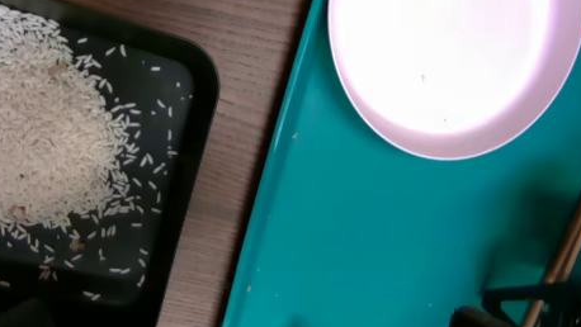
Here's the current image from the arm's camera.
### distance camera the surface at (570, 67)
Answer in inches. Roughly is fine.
About 12 in

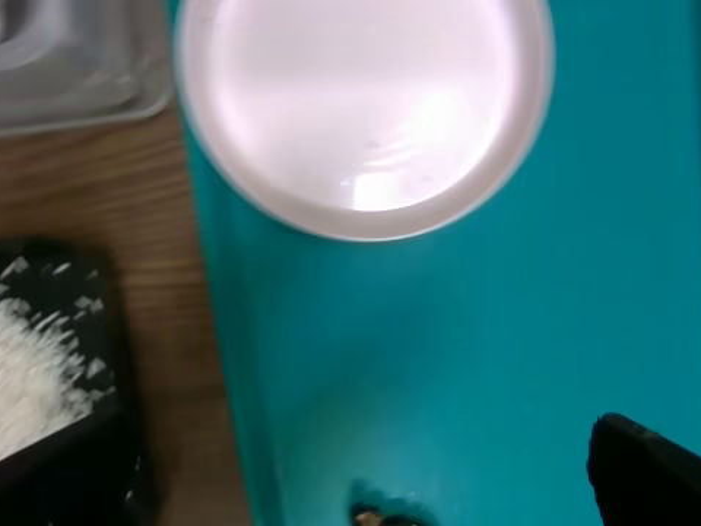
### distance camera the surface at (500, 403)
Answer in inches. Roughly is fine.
About 11 in

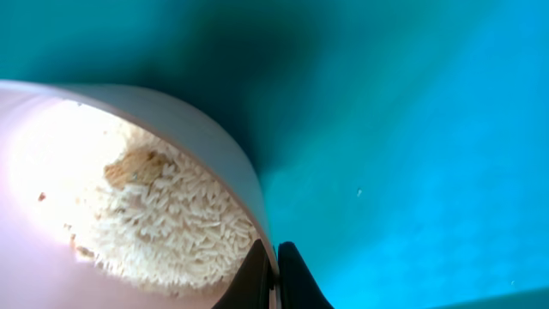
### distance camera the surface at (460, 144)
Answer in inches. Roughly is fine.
About 4 in

